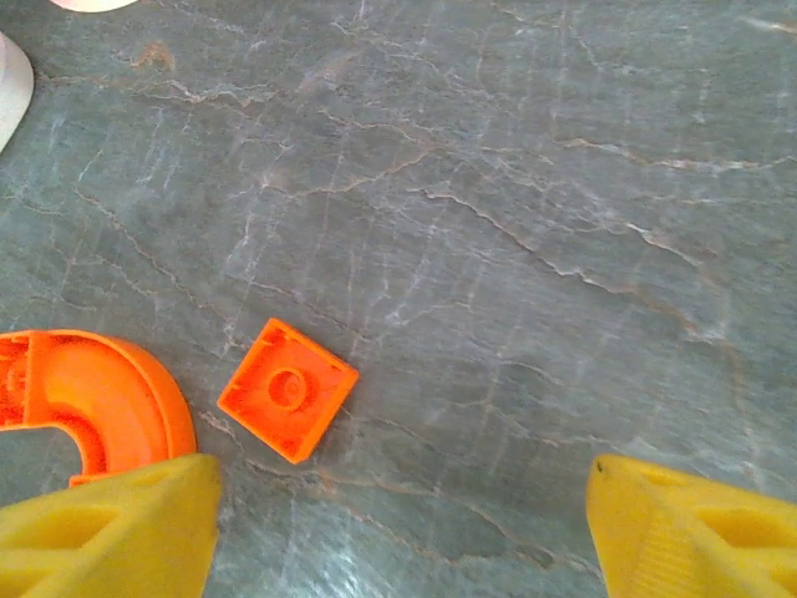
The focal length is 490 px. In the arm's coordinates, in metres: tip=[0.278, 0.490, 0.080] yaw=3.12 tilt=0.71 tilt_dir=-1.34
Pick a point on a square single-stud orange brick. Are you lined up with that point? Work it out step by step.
Square single-stud orange brick: pixel (288, 390)
Going straight down, the gripper lands at: (444, 452)
Error right in the picture ≈ -0.047 m
Error up in the picture ≈ 0.018 m
Picture right, in the arm's axes = (cos(yaw), sin(yaw)) = (cos(3.12), sin(3.12)) = (-1.000, 0.022)
Picture up, in the arm's axes = (-sin(yaw), cos(yaw)) = (-0.022, -1.000)
Move = error right · picture right + error up · picture up = -0.047 · (-1.000, 0.022) + 0.018 · (-0.022, -1.000) = (0.047, -0.019) m
Goal = tip + move = (0.278, 0.490) + (0.047, -0.019) = (0.325, 0.471) m
Length of the move = √(0.047² + (-0.019)²) = 0.051 m
Lined up (within 0.02 m)? 0.051 ≥ 0.02, so no
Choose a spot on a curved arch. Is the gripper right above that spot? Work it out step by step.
Curved arch: pixel (118, 398)
Going straight down, the gripper lands at: (444, 452)
Error right in the picture ≈ -0.105 m
Error up in the picture ≈ 0.016 m
Picture right, in the arm's axes = (cos(yaw), sin(yaw)) = (cos(3.12), sin(3.12)) = (-1.000, 0.022)
Picture up, in the arm's axes = (-sin(yaw), cos(yaw)) = (-0.022, -1.000)
Move = error right · picture right + error up · picture up = -0.105 · (-1.000, 0.022) + 0.016 · (-0.022, -1.000) = (0.105, -0.018) m
Goal = tip + move = (0.278, 0.490) + (0.105, -0.018) = (0.383, 0.472) m
Length of the move = √(0.105² + (-0.018)²) = 0.107 m
Lined up (within 0.02 m)? 0.107 ≥ 0.02, so no
